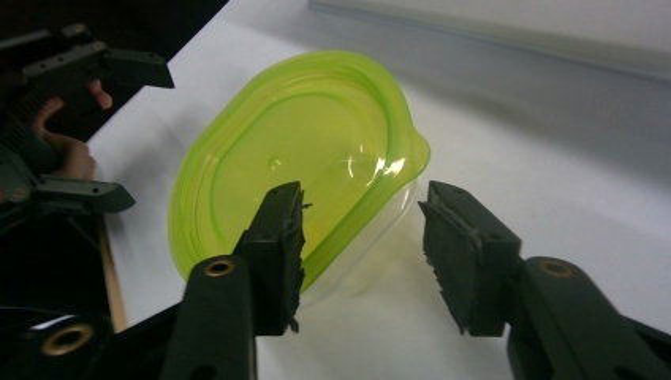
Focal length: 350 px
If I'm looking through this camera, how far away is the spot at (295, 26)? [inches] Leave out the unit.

11.4

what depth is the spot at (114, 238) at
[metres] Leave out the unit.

0.270

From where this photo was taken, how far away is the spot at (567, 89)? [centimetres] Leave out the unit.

15.1

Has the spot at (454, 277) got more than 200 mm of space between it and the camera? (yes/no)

no

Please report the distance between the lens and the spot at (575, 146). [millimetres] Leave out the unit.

139

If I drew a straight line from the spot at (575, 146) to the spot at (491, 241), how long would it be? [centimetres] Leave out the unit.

9.8

